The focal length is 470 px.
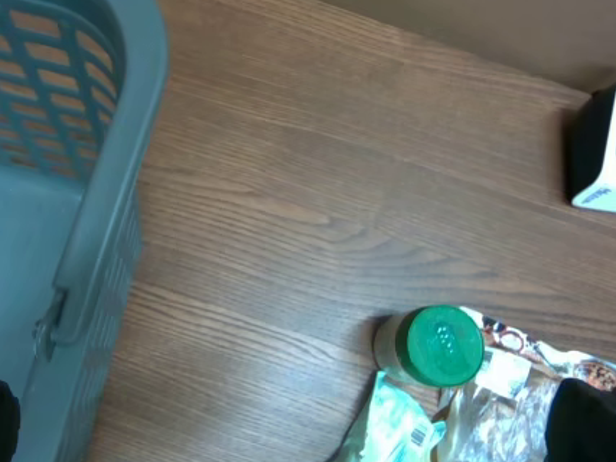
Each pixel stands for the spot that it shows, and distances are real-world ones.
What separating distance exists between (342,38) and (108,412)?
0.47 metres

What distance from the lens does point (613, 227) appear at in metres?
0.55

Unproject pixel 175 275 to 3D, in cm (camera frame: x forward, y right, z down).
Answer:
(44.1, -12.8, 4.2)

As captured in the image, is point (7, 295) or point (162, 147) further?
point (162, 147)

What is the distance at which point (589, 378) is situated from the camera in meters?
0.49

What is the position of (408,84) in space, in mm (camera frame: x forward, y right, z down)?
(549, 113, -166)

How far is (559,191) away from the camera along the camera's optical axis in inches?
21.52

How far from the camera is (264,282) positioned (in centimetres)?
45.6

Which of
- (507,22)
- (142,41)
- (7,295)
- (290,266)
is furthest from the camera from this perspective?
(507,22)

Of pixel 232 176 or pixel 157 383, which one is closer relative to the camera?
pixel 157 383

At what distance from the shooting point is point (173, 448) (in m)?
0.40

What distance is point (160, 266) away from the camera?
0.44 m

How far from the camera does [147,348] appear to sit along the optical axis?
1.371 ft

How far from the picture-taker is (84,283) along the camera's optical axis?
0.530ft

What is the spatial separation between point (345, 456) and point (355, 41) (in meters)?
0.44

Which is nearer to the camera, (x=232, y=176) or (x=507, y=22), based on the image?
(x=232, y=176)

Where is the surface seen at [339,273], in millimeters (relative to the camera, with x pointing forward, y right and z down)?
(473, 30, 43)

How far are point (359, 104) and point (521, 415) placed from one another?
0.36m

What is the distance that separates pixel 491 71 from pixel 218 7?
0.33 meters

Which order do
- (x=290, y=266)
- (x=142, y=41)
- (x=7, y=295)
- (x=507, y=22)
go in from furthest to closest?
(x=507, y=22)
(x=290, y=266)
(x=7, y=295)
(x=142, y=41)

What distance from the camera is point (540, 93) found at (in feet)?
1.90

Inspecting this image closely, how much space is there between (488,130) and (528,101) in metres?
0.07

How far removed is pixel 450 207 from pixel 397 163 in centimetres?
7.3
